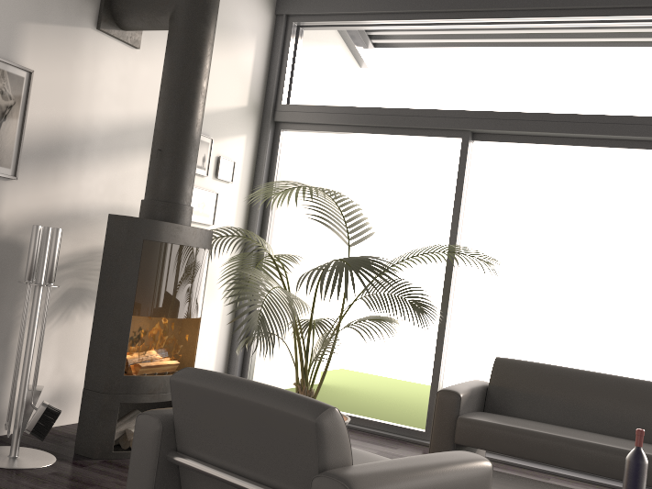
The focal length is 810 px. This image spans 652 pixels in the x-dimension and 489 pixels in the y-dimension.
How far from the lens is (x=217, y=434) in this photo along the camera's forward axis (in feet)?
8.48

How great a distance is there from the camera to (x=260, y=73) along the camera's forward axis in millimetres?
6336

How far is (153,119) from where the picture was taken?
5.15 m

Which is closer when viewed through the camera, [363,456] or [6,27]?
[363,456]

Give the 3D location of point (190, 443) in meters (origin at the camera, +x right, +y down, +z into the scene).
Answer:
(-0.45, 0.66, 2.69)

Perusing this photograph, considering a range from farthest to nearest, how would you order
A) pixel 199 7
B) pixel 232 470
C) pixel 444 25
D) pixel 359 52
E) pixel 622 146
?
pixel 359 52 → pixel 444 25 → pixel 622 146 → pixel 199 7 → pixel 232 470

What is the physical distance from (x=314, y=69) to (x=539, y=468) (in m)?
3.81

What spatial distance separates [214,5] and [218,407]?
2.69 metres

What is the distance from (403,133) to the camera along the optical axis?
600 cm

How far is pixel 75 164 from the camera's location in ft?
14.9

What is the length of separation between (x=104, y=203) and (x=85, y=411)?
1.31m

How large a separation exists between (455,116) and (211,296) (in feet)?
7.25

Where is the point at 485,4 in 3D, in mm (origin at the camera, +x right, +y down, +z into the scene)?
(1121, -1692, 5746)

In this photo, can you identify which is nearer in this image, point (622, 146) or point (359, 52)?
point (622, 146)

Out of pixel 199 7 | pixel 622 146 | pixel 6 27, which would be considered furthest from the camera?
pixel 622 146

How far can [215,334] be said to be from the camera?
613 cm

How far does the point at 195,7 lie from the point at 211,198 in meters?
1.74

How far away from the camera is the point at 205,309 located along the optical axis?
5.97 metres

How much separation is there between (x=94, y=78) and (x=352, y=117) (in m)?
2.15

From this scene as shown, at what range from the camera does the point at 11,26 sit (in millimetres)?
4009

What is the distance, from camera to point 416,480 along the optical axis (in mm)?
2437

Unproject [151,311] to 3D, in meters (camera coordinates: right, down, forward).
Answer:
(-0.91, 0.35, 4.20)

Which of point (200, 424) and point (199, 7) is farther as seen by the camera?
point (199, 7)
